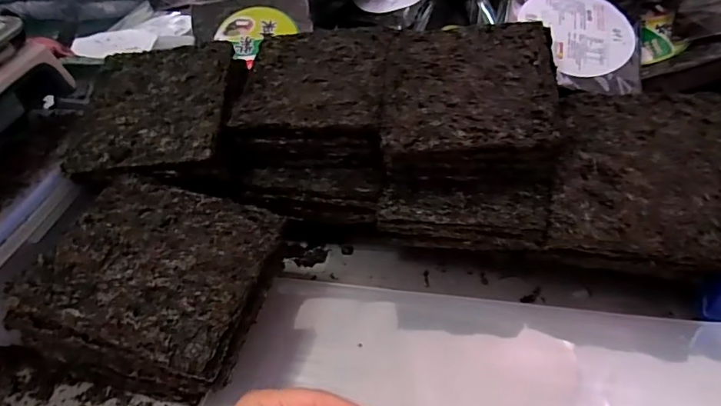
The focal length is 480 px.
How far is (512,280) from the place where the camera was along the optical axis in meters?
0.581

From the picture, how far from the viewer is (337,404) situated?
274 mm

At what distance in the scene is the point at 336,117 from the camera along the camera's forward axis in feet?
1.782

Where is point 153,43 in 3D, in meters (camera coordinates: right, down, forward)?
(-0.406, -0.313, 0.950)

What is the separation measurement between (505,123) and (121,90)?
1.560 ft

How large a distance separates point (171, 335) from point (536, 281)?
40.9cm

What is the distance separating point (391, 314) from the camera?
0.549 meters

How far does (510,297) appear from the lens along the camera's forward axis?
1.857ft

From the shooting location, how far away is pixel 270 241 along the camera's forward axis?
49.5cm

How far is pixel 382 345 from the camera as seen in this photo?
524mm

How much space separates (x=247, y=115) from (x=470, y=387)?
0.386 m

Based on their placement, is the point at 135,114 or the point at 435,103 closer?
the point at 435,103

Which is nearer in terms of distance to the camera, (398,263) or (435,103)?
(435,103)

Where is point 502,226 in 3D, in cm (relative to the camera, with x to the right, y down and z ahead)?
(14.9, 2.5, 51.1)

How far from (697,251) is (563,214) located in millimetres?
122

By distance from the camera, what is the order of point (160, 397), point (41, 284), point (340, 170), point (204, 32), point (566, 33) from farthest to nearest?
point (204, 32) > point (566, 33) > point (340, 170) > point (160, 397) > point (41, 284)

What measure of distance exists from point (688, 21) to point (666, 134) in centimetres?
23.1

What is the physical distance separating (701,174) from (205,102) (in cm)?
55.0

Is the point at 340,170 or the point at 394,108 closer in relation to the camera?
the point at 394,108

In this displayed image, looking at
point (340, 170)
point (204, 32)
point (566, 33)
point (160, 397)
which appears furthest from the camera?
point (204, 32)

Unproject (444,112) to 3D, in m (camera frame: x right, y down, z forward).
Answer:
(0.089, -0.096, 0.513)

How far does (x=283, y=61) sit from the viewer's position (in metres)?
0.635

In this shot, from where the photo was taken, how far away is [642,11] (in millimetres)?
750
